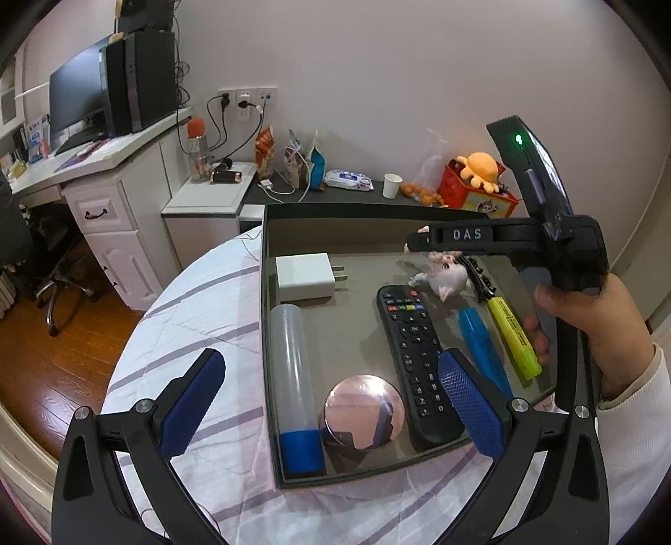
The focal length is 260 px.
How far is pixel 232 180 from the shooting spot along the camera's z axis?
889mm

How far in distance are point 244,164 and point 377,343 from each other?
1048 millimetres

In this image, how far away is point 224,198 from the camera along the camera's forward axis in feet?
2.711

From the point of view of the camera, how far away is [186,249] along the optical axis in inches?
34.92

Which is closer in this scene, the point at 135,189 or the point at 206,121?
the point at 135,189

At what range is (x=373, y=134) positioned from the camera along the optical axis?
94.2 cm

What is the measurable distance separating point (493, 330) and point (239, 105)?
1078 mm

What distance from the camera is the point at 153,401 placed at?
0.065 metres

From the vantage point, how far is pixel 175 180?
82.8cm

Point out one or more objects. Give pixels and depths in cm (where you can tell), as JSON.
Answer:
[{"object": "white charger", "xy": [303, 276], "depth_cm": 22.3}, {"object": "remote", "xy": [413, 356], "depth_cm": 18.8}, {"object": "clear tube", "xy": [294, 378]}, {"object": "striped tabletop", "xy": [188, 318], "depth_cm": 20.6}, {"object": "round mirror", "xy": [365, 412]}, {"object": "yellow marker", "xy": [513, 335], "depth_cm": 21.1}]

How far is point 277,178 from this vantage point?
101.3 cm

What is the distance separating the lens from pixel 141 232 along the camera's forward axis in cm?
65.7

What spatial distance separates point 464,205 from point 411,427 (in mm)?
1014

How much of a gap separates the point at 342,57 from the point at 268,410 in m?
1.065

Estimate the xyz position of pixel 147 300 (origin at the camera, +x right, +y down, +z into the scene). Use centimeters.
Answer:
(-75.6, 10.2, 88.2)

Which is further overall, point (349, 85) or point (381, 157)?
point (381, 157)

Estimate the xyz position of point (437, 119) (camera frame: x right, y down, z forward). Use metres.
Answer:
(0.452, -0.656, 0.870)

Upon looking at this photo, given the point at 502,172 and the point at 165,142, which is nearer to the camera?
the point at 165,142
